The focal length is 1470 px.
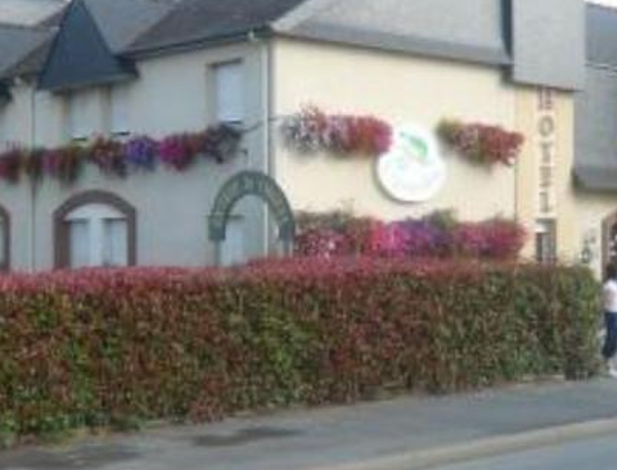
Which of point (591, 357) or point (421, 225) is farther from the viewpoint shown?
point (421, 225)

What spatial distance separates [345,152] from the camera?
2621 cm

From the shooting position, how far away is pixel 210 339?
1535 centimetres

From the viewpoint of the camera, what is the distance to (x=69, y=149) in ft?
98.4

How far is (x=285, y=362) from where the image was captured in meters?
16.1

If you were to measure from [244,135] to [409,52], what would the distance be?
3766 mm

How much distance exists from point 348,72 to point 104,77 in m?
5.32

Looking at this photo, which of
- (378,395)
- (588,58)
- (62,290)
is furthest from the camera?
(588,58)

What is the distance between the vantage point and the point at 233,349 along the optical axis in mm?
15589

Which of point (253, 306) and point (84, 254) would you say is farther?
point (84, 254)

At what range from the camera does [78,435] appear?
1407 cm

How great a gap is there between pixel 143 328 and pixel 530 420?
13.5ft

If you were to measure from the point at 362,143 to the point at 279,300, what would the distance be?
10447 mm

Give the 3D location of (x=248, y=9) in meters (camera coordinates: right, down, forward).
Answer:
(-1.08, -4.09, 26.97)

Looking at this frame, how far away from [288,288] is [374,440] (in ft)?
9.50

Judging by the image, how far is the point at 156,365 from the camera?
14.8 metres

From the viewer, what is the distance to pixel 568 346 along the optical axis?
19730 millimetres

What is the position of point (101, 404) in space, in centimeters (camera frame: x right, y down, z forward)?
(-199, 164, 1431)

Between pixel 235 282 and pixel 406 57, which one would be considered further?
pixel 406 57

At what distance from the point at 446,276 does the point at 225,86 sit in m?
9.74

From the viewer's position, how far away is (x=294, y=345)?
16.2 metres

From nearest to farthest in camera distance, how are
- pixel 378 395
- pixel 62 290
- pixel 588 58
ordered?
pixel 62 290 < pixel 378 395 < pixel 588 58

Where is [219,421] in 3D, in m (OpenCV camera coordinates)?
(-0.91, 1.92, 15.19)
